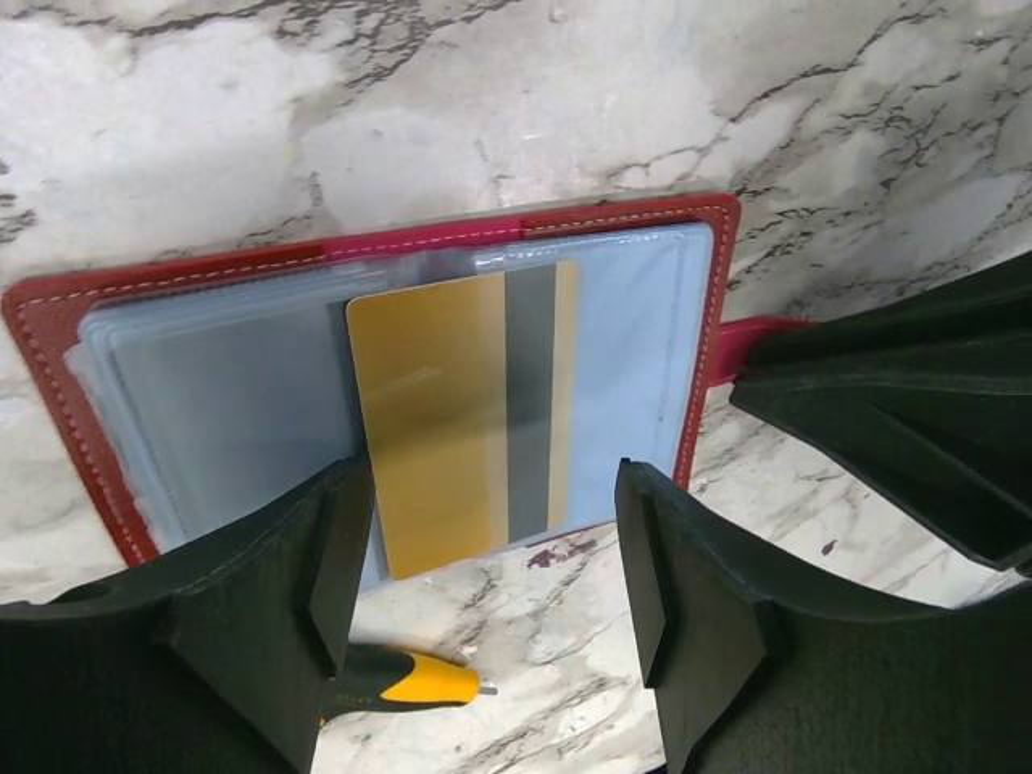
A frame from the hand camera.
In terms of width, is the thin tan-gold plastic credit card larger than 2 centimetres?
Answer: Yes.
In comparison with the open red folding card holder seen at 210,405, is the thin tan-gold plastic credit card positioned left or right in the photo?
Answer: right
